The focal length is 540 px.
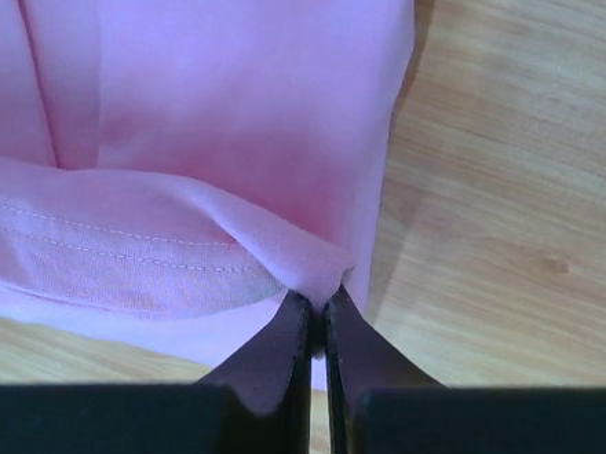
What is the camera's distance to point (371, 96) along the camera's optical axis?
163mm

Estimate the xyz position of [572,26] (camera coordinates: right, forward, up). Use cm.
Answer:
(7.7, 14.8, 5.8)

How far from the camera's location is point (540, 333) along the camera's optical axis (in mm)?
201

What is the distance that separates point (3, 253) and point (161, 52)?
0.079m

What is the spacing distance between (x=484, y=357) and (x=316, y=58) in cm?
13.4

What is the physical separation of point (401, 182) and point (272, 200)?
0.046m

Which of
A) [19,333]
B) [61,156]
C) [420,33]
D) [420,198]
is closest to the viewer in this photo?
[420,33]

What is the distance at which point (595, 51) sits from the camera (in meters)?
0.149

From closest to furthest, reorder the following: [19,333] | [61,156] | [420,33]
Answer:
[420,33] → [61,156] → [19,333]

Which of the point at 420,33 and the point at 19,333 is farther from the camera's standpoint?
the point at 19,333

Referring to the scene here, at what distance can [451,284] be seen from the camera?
0.200m

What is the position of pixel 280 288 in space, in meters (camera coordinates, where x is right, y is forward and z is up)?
(-0.006, 0.154, -0.017)

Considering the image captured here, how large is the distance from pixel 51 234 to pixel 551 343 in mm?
180

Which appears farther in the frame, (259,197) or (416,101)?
(259,197)

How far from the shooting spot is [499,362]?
21.2 centimetres

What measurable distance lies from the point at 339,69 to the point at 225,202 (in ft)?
0.178

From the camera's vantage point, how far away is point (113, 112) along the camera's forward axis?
19.2 centimetres

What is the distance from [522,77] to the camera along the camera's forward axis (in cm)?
15.8

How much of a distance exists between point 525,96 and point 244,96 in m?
0.089

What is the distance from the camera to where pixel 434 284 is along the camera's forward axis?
0.661 ft

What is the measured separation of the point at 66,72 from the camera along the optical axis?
0.626 feet

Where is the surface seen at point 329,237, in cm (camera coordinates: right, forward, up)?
(1.0, 18.9, -0.4)

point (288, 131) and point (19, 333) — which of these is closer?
point (288, 131)
